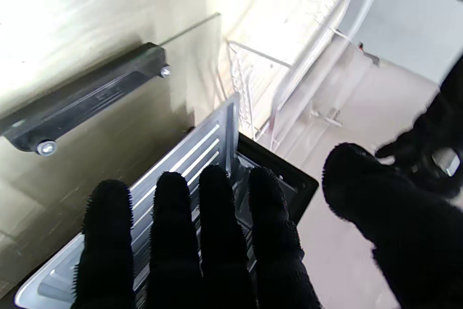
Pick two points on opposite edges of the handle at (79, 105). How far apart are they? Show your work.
True size ≈ 11.7 cm
Endpoints: (12, 144), (165, 57)
Apparent size = √((165 − 12)² + (144 − 57)²) = 176 px
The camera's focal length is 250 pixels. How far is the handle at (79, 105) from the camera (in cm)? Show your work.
Depth = focal length × true size / apparent size = 250 × 11.7 / 176 = 16.6 cm
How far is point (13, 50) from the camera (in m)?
0.133
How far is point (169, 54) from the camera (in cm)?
23.9
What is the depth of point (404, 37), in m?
0.948
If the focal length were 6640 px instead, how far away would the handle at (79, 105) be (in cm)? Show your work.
Depth = focal length × true size / apparent size = 6640 × 11.7 / 176 = 441.4 cm
